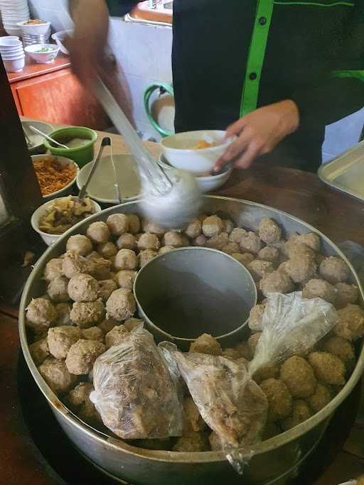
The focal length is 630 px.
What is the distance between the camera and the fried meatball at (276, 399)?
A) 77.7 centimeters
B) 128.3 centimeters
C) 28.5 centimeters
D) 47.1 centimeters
A)
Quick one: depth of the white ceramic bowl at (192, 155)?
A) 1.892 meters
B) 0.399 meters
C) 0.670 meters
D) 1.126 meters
D)
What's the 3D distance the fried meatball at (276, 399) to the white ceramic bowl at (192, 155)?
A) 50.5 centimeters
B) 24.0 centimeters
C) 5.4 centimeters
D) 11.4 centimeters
A)
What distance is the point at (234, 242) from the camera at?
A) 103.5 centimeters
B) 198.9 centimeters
A)
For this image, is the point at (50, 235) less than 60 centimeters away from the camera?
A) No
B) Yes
A)
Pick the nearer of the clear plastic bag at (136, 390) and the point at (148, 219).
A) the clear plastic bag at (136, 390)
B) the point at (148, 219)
A)
